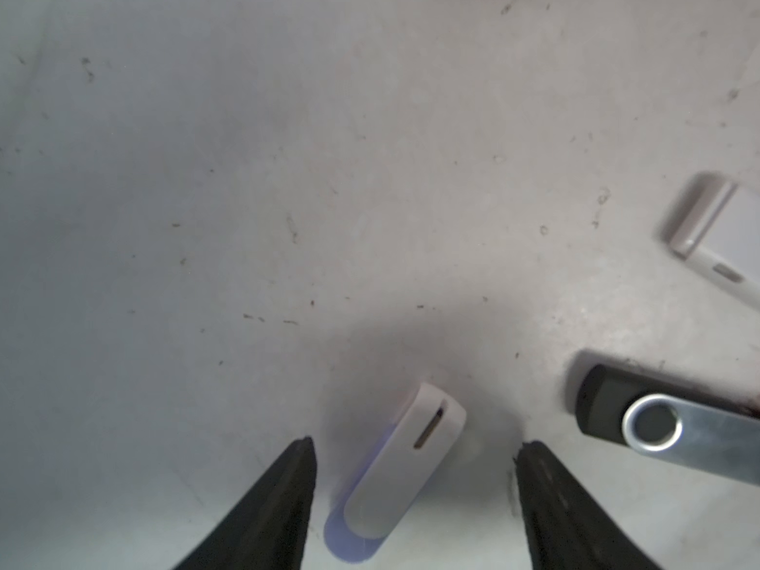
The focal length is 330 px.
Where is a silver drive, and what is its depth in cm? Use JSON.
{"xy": [741, 447], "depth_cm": 8.6}
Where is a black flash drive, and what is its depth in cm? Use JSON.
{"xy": [679, 425], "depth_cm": 8.6}
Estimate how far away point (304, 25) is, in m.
0.085
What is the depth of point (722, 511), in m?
0.098
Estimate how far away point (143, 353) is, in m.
0.104
